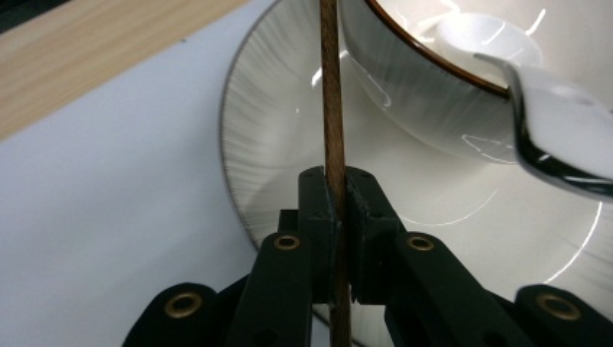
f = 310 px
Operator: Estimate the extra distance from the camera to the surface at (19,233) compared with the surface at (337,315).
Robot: about 0.051 meters
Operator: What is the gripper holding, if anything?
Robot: The gripper is holding a thin brown wooden stick.
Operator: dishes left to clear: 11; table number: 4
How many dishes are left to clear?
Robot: There are 11 dishes left to clear.
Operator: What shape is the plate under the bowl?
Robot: The plate is round.
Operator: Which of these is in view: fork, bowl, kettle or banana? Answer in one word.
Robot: Bowl
